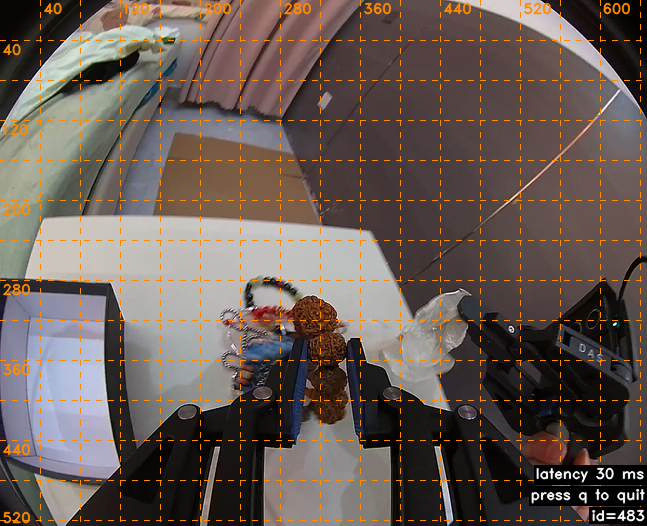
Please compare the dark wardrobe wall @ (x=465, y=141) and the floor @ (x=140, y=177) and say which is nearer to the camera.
the dark wardrobe wall
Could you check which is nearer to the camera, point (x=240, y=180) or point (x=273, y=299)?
point (x=273, y=299)
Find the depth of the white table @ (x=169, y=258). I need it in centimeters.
approx. 20 centimetres
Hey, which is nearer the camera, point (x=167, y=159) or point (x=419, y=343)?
point (x=419, y=343)
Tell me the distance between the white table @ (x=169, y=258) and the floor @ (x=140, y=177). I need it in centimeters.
approx. 85 centimetres
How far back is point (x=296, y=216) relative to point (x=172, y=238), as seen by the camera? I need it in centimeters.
approx. 82 centimetres
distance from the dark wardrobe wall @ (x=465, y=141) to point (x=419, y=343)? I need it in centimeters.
approx. 67 centimetres
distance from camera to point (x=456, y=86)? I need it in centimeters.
approx. 52 centimetres
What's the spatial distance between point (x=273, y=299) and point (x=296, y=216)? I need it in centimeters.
approx. 84 centimetres
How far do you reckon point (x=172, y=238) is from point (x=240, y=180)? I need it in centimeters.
approx. 89 centimetres
